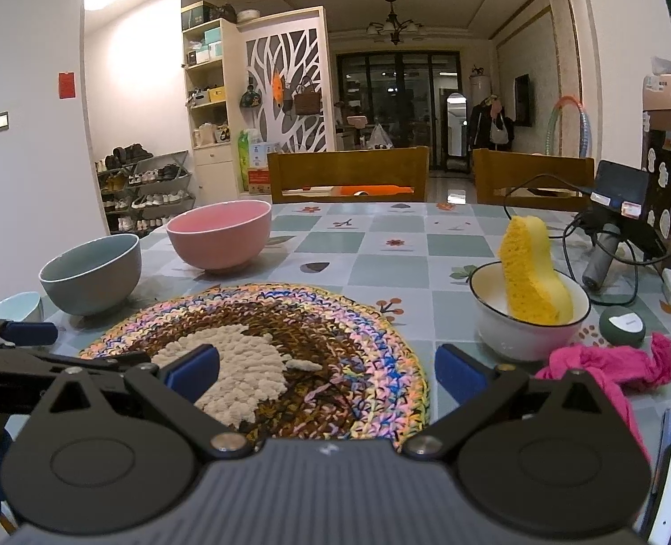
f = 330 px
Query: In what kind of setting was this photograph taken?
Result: A home interior
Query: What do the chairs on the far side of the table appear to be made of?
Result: Wood
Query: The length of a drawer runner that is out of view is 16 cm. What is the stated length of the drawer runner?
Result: 16 cm
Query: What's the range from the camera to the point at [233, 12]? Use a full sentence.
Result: Relative to the camera, the point at [233, 12] sits at a depth of 211.6 cm.
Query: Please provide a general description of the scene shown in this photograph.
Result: The photograph shows a dining table in a home, viewed from just behind a dark gripper. Several bowls, a round multicoloured woven mat, a yellow sponge and a pink cloth rest on the table. Behind it are wooden chairs, a shoe rack, tall shelves and dark-framed glass doors.
